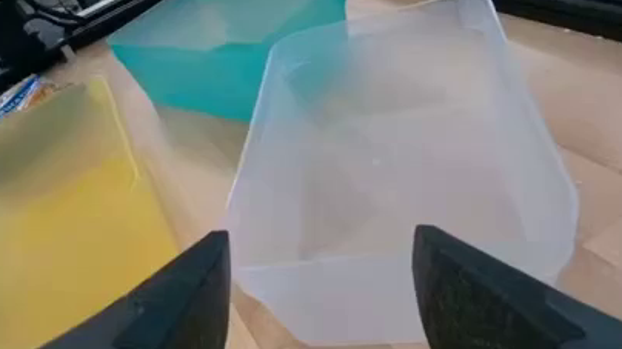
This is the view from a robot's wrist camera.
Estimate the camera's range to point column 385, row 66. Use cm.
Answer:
32.6cm
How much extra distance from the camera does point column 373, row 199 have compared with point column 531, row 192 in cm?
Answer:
4.4cm
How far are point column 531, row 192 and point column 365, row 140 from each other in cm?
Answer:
11.4cm
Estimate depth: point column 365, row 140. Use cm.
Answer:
32.8cm
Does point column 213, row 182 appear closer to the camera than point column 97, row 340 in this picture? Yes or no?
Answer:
no
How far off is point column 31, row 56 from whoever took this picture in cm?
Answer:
60.9cm
